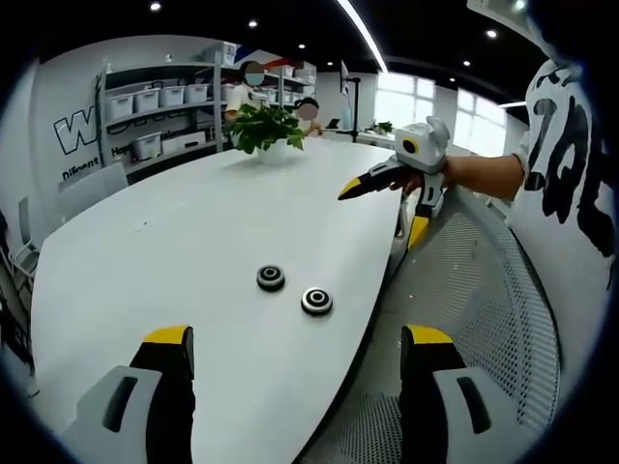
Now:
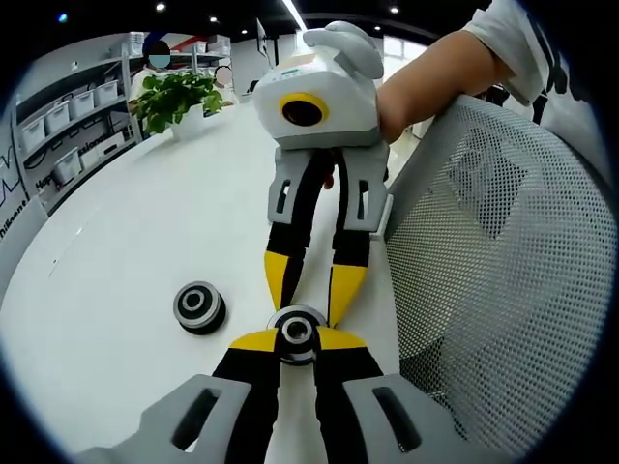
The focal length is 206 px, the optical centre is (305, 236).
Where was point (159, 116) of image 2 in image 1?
[250, 139]
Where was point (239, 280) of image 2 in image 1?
[295, 272]
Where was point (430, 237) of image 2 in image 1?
[411, 277]
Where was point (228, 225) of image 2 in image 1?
[296, 242]
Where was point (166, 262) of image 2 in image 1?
[253, 252]
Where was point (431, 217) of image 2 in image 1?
[416, 266]
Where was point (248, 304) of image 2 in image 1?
[297, 283]
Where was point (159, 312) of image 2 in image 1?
[243, 275]
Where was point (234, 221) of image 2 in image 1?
[300, 241]
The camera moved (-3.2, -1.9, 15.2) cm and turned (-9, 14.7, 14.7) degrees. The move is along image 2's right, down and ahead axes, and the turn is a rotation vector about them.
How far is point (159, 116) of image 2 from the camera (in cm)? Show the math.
Match in image 1: (250, 139)
Lens distortion: too large to triangulate
Depth ≈ 49.2 cm
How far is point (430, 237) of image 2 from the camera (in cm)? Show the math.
Match in image 1: (411, 277)
Lens distortion: too large to triangulate
Depth ≈ 18.3 cm
